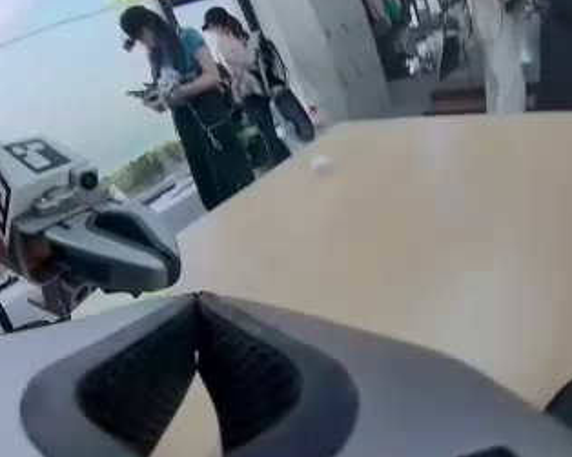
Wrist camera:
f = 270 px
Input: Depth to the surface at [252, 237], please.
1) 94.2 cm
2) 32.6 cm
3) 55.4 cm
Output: 3) 55.4 cm
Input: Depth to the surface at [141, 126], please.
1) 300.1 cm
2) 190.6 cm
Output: 2) 190.6 cm
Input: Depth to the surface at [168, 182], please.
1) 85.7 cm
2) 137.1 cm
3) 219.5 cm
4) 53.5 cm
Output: 3) 219.5 cm
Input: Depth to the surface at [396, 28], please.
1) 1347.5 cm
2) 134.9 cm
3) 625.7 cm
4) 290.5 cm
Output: 4) 290.5 cm
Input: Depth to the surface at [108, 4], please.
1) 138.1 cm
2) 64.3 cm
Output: 1) 138.1 cm
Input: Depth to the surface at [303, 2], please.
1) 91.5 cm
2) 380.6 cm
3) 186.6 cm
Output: 3) 186.6 cm
